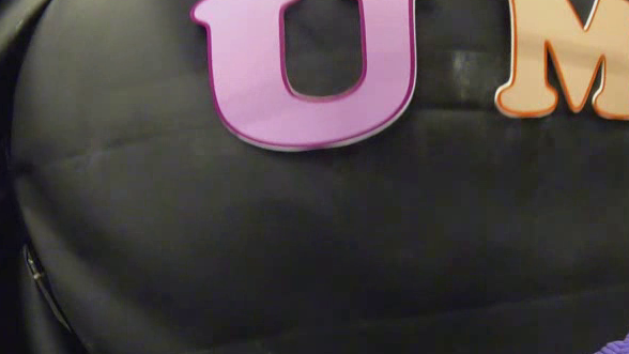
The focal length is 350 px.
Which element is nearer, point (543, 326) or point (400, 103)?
point (400, 103)

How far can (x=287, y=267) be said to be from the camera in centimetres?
44.5

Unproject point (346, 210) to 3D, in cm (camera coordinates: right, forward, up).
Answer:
(4.0, 43.0, -4.8)

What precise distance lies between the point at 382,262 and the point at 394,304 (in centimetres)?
8.4

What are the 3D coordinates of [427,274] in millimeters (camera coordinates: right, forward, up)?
(161, 451, -157)

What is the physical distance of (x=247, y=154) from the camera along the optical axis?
41.5 centimetres

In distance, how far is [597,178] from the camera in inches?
16.34

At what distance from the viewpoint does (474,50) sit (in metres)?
0.382

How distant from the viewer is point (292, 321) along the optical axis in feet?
1.517

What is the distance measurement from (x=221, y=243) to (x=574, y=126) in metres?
0.532

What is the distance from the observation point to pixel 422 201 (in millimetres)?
428

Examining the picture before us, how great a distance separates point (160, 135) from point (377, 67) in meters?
0.276

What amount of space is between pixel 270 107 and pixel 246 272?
243 millimetres

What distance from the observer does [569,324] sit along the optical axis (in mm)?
458

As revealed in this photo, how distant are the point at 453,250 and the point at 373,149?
0.661 feet

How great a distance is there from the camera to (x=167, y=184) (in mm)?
417

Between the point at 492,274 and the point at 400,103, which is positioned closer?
the point at 400,103

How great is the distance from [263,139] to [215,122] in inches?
2.59

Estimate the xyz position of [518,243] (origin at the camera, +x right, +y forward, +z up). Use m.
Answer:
(0.308, 0.443, -0.105)

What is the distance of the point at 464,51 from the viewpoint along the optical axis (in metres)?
0.383
